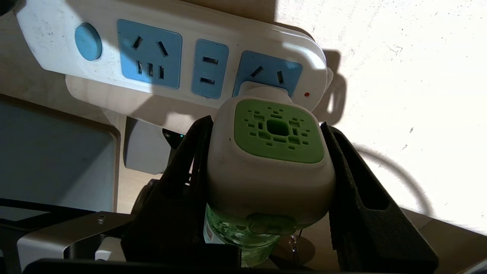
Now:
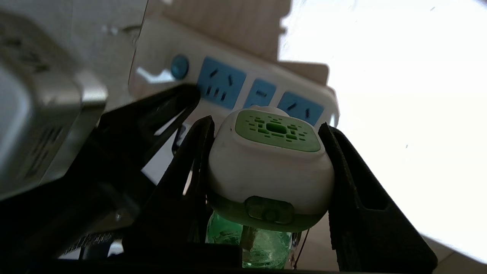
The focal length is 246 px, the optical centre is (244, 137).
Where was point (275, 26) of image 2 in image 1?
out of view
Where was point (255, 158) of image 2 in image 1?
moved
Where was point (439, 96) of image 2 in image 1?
[454, 63]
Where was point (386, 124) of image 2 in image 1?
[387, 103]
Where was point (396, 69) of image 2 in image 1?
[397, 34]
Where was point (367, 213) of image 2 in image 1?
on the gripper
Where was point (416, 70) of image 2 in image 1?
[424, 32]
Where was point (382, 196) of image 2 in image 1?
on the gripper
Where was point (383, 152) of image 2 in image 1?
[384, 136]
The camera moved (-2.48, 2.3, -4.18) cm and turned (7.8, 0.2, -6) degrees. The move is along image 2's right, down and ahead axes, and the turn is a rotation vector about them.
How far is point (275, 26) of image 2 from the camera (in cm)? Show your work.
Match in image 1: out of view, so can't triangulate
Estimated depth ≈ 19.4 cm
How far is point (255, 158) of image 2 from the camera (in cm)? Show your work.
Match in image 1: it moved, so can't triangulate
Estimated depth ≈ 8.2 cm
